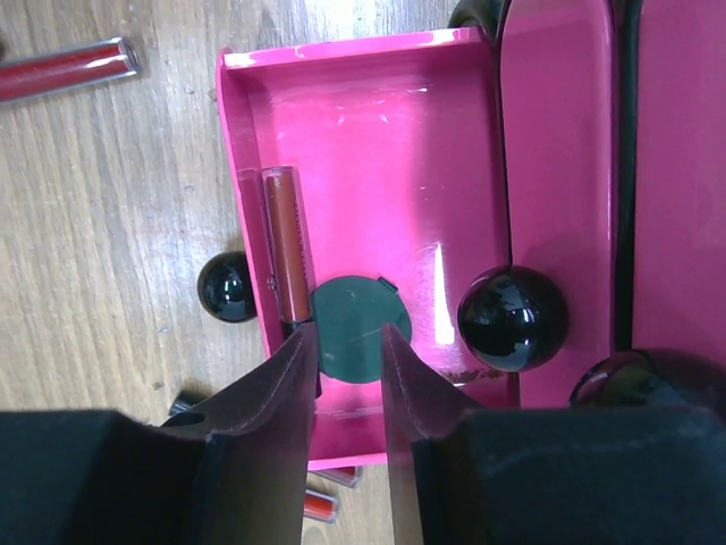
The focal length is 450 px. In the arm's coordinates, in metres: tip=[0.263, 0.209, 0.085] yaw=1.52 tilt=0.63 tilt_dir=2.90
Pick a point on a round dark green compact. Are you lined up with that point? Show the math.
Round dark green compact: at (352, 305)
Going straight down, the gripper lands at: (335, 288)
Error right in the picture ≈ 0.007 m
Error up in the picture ≈ -0.008 m
Picture right, in the arm's axes = (cos(yaw), sin(yaw)) = (cos(1.52), sin(1.52)) = (0.051, 0.999)
Picture up, in the arm's axes = (-sin(yaw), cos(yaw)) = (-0.999, 0.051)
Move = error right × picture right + error up × picture up = 0.007 × (0.051, 0.999) + (-0.008) × (-0.999, 0.051) = (0.008, 0.007) m
Goal = tip + move = (0.263, 0.209) + (0.008, 0.007) = (0.271, 0.216) m
Distance to move = √(0.008² + 0.007²) = 0.011 m
Lined up (within 0.02 m)? 0.011 < 0.02, so yes
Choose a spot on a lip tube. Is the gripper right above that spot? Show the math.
Lip tube: at (109, 59)
Going straight down, the gripper lands at: (335, 288)
Error right in the picture ≈ -0.086 m
Error up in the picture ≈ 0.096 m
Picture right, in the arm's axes = (cos(yaw), sin(yaw)) = (cos(1.52), sin(1.52)) = (0.051, 0.999)
Picture up, in the arm's axes = (-sin(yaw), cos(yaw)) = (-0.999, 0.051)
Move = error right × picture right + error up × picture up = -0.086 × (0.051, 0.999) + 0.096 × (-0.999, 0.051) = (-0.100, -0.081) m
Goal = tip + move = (0.263, 0.209) + (-0.100, -0.081) = (0.163, 0.128) m
Distance to move = √((-0.100)² + (-0.081)²) = 0.129 m
Lined up (within 0.02 m)? 0.129 ≥ 0.02, so no
